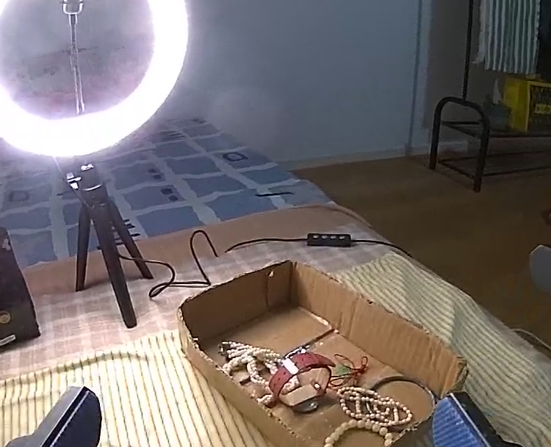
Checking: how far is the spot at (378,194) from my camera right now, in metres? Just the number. 1.87
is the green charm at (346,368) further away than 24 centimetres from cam Yes
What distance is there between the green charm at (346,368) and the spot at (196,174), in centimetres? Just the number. 78
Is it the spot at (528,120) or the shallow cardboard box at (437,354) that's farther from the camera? spot at (528,120)
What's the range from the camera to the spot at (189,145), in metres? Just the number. 1.39
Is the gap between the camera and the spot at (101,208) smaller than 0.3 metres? No
